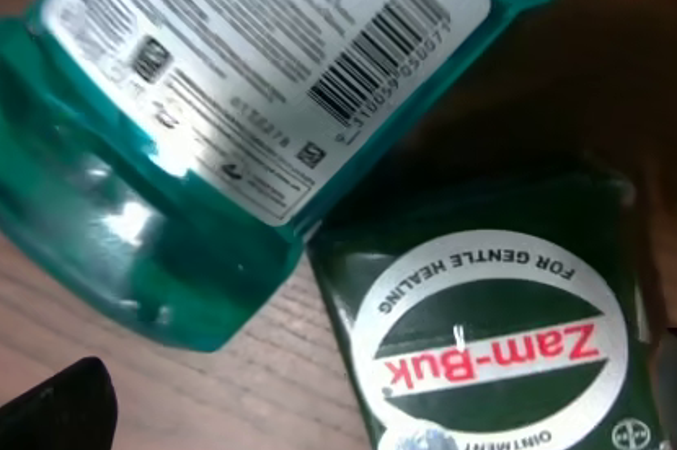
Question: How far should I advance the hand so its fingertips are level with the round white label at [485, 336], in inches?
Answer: 0.5 in

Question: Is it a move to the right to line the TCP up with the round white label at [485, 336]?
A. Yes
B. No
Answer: A

